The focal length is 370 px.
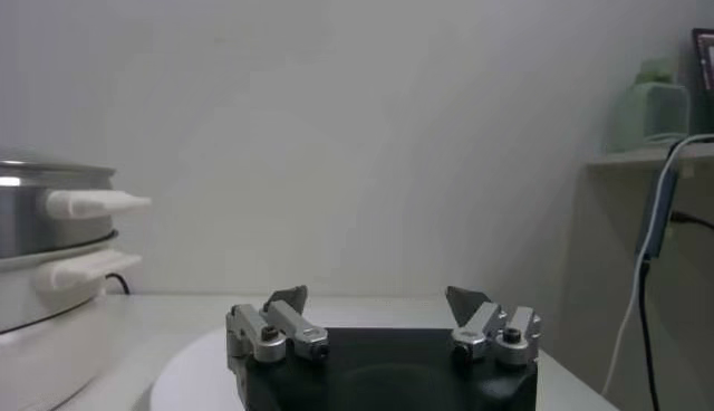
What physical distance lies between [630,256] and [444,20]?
24.20 inches

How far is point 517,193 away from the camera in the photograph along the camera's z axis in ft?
2.376

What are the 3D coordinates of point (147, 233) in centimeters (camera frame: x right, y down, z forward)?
(-39.0, 4.9, 66.4)

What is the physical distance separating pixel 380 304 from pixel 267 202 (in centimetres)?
27.9

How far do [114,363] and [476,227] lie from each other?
2.008ft

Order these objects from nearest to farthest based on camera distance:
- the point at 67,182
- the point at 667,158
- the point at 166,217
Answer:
the point at 67,182 < the point at 667,158 < the point at 166,217

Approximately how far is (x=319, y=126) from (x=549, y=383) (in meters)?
0.526

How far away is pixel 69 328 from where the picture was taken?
33.4cm

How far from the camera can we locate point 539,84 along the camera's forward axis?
714 mm

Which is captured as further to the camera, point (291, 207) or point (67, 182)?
point (291, 207)

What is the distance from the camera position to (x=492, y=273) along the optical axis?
2.395 ft

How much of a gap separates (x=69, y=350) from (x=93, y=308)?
0.043 meters

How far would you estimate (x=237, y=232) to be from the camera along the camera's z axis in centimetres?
67.8

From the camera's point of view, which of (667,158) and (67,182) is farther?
(667,158)

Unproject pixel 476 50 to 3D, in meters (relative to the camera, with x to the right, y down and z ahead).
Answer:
(0.222, -0.299, 0.696)

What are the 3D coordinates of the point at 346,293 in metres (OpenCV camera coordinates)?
(-0.028, 0.165, 0.701)

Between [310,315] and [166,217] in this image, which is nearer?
[310,315]

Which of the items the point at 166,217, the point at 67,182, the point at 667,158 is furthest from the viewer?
the point at 166,217

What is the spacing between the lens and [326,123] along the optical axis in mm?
679

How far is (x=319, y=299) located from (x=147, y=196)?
365 mm

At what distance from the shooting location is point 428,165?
70.2 cm

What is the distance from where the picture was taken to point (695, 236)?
30.03 inches

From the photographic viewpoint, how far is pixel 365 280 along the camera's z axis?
27.73 inches
